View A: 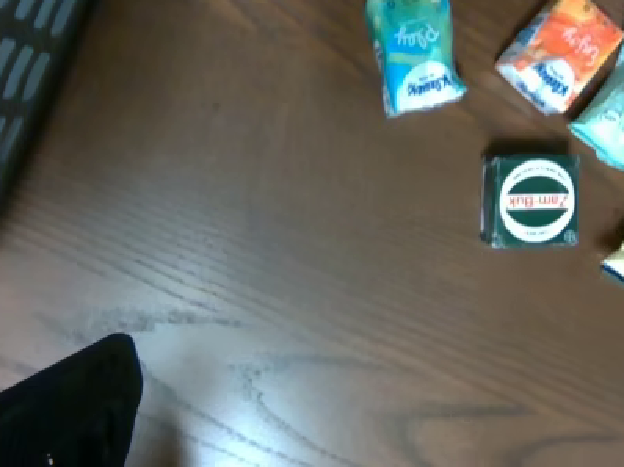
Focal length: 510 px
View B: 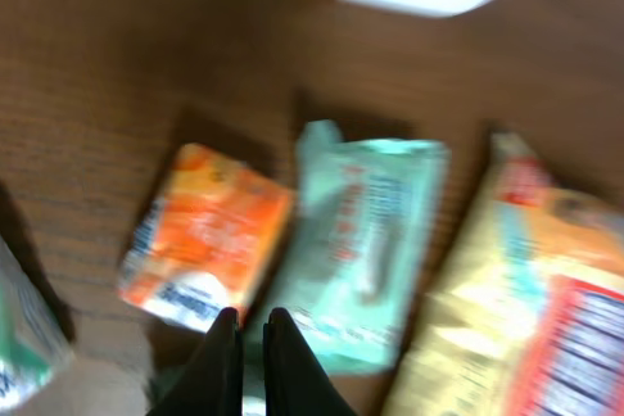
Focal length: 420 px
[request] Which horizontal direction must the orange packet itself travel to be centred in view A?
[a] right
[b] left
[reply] b
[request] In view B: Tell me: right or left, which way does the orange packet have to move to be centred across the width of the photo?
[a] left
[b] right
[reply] b
